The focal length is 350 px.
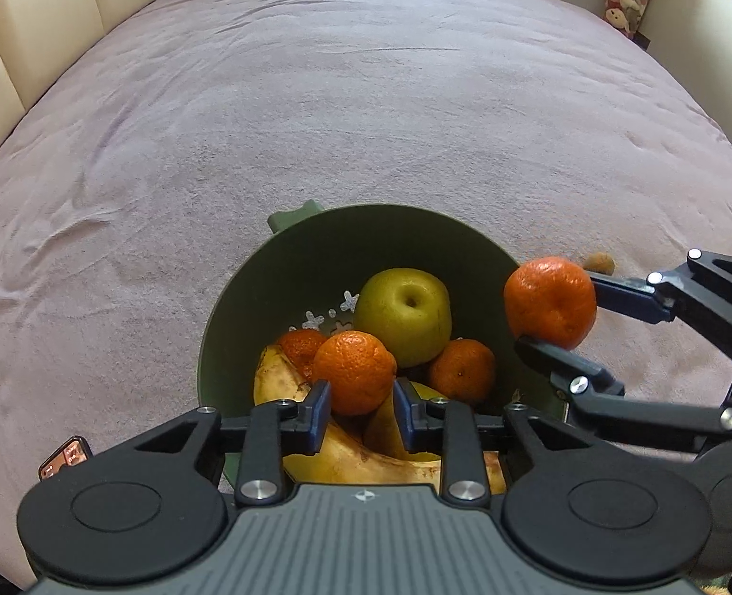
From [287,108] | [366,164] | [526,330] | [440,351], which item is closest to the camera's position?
[526,330]

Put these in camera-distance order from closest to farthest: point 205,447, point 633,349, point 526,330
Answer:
1. point 205,447
2. point 526,330
3. point 633,349

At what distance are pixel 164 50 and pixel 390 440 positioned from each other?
2.776 ft

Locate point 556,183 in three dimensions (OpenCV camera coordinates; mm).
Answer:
(210, -127, 338)

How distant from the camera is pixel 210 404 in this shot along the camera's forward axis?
0.526 feet

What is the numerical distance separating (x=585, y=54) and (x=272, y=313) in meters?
0.900

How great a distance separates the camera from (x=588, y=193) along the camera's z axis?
0.335 metres

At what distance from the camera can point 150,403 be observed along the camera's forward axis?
0.224m

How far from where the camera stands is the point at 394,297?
20.0cm

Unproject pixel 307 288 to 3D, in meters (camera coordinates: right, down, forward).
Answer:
(-0.039, -0.006, 0.239)

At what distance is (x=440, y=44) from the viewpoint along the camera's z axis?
50.1 centimetres

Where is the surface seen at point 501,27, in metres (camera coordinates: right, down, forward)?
(0.307, -0.613, 0.586)

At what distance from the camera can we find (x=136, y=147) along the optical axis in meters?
0.364

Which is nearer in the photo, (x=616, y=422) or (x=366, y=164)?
(x=616, y=422)

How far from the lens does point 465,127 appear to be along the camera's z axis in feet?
1.234

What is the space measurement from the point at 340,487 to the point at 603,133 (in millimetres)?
568

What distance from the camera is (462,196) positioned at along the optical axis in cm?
32.1

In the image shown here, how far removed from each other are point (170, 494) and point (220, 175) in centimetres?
34.2

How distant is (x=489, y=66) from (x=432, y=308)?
50.1 centimetres

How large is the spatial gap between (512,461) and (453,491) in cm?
2.9

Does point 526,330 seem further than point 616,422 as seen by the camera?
Yes

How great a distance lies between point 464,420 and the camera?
0.301 feet

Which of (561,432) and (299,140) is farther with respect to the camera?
(299,140)
